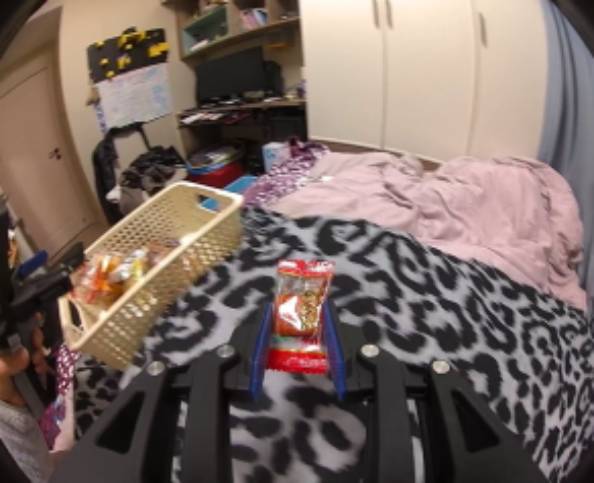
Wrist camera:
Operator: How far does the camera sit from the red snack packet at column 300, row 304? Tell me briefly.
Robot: That's 12.5 centimetres.
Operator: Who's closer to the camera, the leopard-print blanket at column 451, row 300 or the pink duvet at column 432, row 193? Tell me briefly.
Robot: Looks like the leopard-print blanket.
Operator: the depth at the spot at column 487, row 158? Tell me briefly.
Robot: The camera is 80.7 centimetres from the spot at column 487, row 158.
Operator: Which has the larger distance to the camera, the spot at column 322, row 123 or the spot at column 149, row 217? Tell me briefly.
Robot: the spot at column 322, row 123
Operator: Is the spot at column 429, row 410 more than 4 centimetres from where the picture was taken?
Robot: yes
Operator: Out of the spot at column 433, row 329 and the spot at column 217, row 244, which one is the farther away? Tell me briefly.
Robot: It would be the spot at column 217, row 244.
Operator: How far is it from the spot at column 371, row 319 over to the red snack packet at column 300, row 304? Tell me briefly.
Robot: ~11.4 centimetres
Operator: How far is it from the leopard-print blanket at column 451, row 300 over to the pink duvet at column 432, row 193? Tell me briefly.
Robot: About 56.3 centimetres.
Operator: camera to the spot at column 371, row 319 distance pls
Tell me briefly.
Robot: It's 20.6 centimetres away.
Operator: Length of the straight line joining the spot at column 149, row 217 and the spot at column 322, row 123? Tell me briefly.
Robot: Just about 114.2 centimetres.
